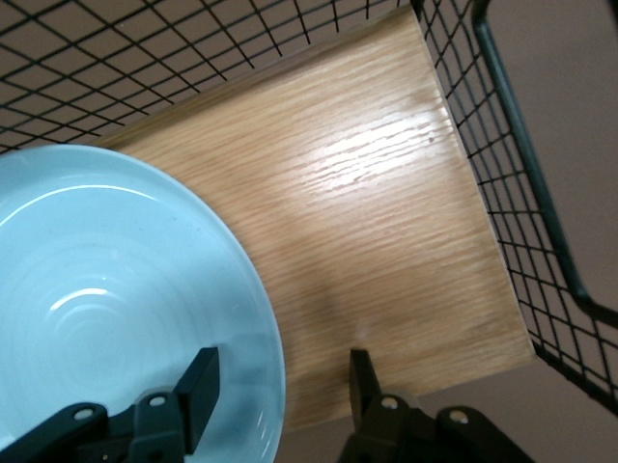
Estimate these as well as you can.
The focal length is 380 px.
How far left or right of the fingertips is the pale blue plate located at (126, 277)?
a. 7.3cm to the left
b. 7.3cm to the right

a. 7.3cm to the left

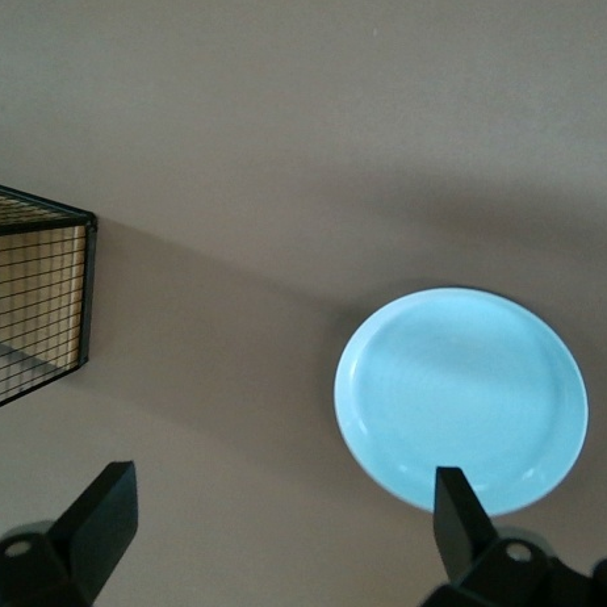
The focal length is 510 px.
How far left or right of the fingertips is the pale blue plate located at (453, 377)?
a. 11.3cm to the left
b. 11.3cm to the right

b. 11.3cm to the right

